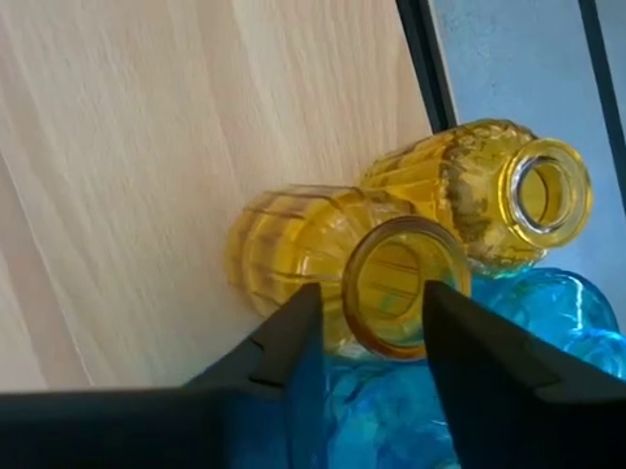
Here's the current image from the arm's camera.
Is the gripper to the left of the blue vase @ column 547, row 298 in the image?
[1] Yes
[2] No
1
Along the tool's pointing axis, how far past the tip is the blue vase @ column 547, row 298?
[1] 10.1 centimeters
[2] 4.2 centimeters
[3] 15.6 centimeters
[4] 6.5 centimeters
2
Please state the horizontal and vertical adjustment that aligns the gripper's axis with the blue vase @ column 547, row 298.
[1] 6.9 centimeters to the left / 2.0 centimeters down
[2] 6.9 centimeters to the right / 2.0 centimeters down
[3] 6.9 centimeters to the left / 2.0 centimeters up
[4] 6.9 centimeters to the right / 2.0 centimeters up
2
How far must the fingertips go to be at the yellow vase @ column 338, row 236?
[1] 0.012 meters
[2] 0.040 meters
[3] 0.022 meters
3
